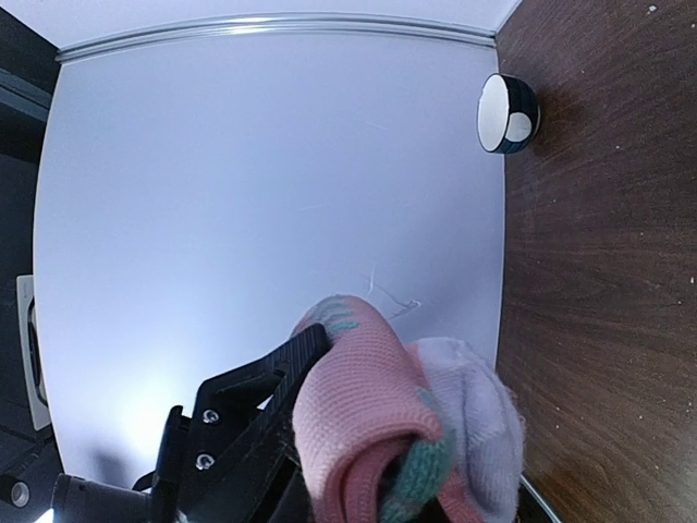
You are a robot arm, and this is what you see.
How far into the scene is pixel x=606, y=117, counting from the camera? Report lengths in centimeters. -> roughly 29.7 cm
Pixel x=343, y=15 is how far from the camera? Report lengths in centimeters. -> roughly 58.5 cm
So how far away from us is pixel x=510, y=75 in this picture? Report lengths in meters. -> roughly 0.519 m
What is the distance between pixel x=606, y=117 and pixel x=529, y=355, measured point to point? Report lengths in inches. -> roughly 12.6 in
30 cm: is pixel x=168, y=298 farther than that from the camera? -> yes
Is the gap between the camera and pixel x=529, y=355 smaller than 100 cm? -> yes
